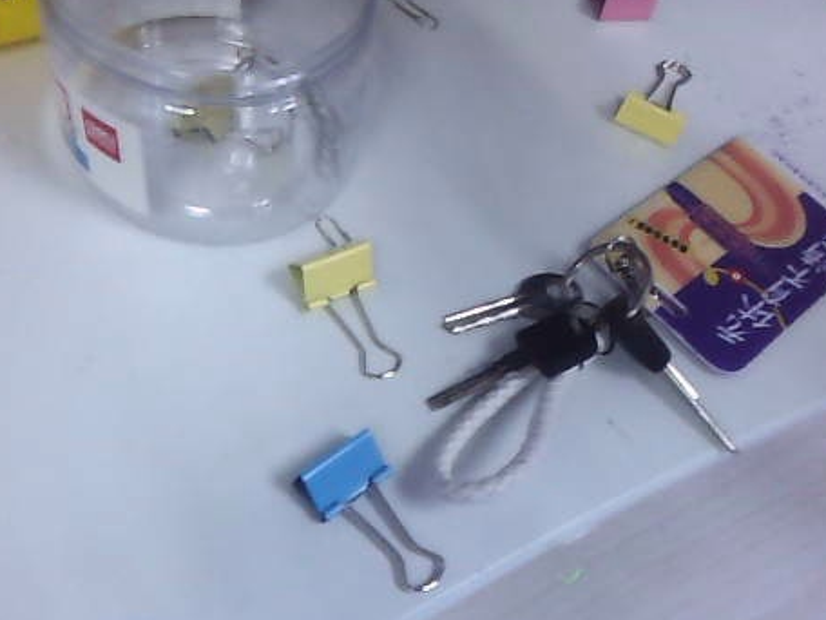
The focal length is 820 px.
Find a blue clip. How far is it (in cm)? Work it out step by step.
Position in the image: (348, 474)
Opposite edges: (330, 452), (422, 591)
Size in pixels = sqrt((422 - 330)^2 + (591 - 452)^2) = 167 px
True size: about 4.7 cm
Depth = focal length * true size / size in pixels = 820 * 4.7 / 167 = 23.1 cm
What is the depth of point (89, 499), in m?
0.228
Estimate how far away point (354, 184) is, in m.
0.297
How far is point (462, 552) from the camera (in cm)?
23.9
